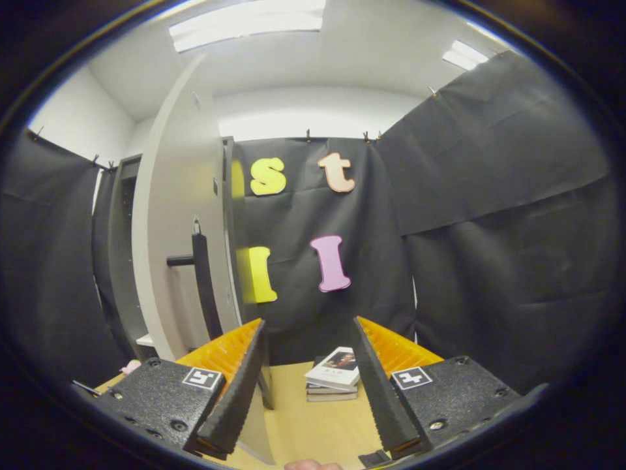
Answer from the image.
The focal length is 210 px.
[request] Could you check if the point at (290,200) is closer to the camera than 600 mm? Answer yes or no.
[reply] No
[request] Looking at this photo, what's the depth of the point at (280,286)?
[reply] Somewhere near 106.6 cm.
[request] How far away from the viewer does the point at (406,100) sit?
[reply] Depth: 160.6 cm.
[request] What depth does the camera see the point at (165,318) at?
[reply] 12.8 cm or so.
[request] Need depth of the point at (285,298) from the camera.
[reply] Looks like 105.0 cm.
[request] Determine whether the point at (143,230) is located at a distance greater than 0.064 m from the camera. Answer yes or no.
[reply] Yes
